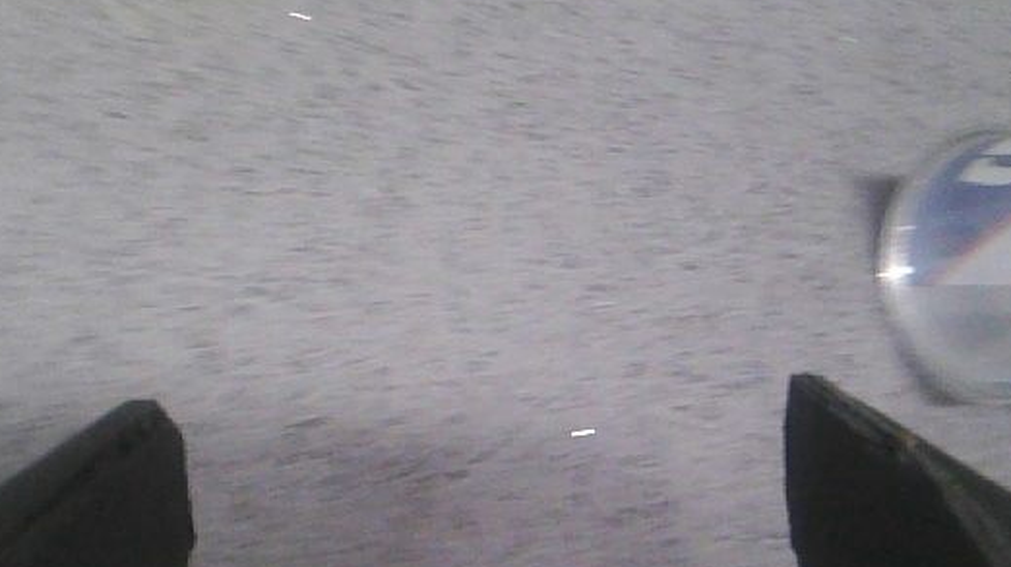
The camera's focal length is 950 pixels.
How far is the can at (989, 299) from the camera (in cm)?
27.5
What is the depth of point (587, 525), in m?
0.233
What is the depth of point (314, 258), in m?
0.245
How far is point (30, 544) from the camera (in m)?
0.075
